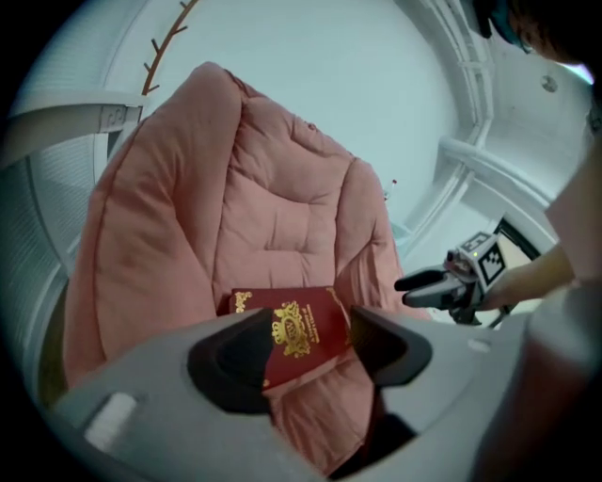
**Question:** Point to a book, then give the depth in mm. Answer "None" if you can't see it.
**Answer:** 292,324, 245 millimetres

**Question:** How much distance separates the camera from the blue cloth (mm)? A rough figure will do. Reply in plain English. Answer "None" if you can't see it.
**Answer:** None

